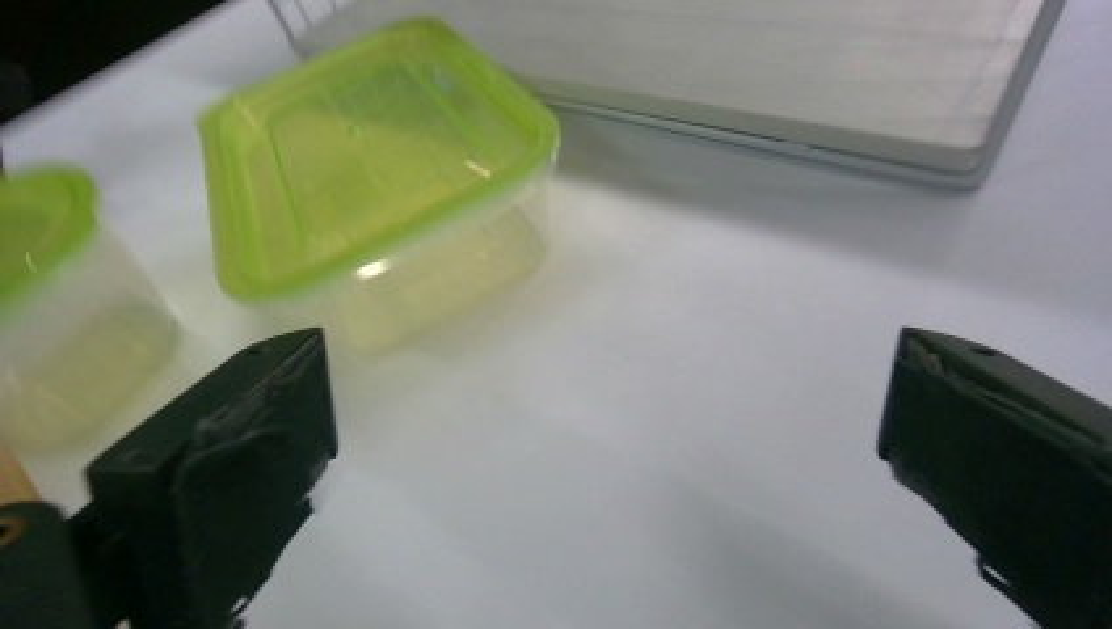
For a 0.05m opening, is the rectangular box at pixel (381,169) narrow enough?
no
Identify whichever of the rectangular box at pixel (381,169) and the round box at pixel (40,286) lies farther from the camera.
the rectangular box
